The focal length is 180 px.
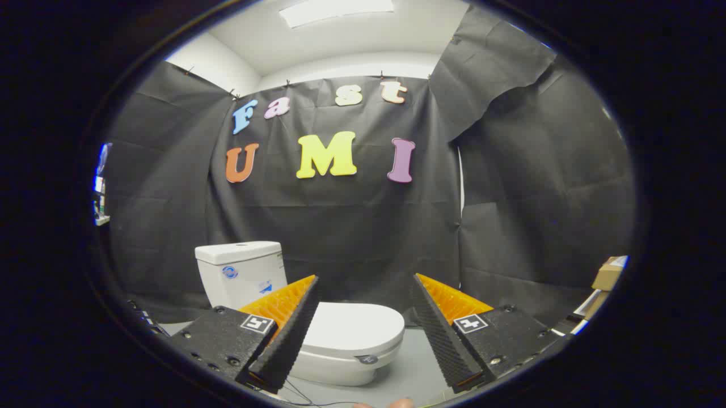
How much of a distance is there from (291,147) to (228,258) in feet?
3.107

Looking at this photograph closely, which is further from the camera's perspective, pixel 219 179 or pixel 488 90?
pixel 219 179

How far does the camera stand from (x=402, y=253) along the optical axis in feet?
3.605

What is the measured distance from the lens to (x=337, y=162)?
1.080 metres

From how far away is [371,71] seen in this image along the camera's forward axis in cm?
113.9

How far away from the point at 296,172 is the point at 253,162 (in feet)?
1.239

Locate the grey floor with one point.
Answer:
(414,362)

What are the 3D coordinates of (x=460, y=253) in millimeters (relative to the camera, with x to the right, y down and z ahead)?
(527, 306, 921)

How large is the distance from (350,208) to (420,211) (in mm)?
421

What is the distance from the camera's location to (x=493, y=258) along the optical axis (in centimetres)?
63.9

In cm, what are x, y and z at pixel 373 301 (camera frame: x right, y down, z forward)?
(3.6, 74.5, 108.4)

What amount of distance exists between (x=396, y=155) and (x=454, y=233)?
0.633 metres

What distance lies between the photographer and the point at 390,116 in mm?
1093

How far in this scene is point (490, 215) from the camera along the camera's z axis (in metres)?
0.699

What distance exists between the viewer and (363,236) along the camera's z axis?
1.096 metres

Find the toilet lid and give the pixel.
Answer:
(354, 330)

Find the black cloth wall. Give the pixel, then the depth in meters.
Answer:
[351,226], 1.094 meters

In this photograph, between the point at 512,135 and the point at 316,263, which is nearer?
the point at 512,135

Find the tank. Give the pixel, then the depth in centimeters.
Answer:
(241,272), 41.2 centimeters

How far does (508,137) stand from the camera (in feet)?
1.676

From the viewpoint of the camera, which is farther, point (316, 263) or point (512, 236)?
point (316, 263)
